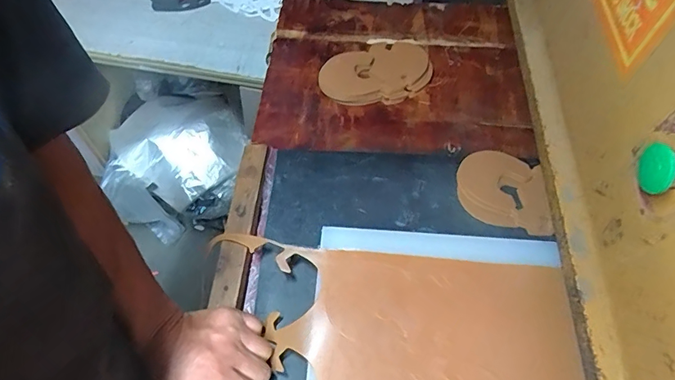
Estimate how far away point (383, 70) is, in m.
0.698
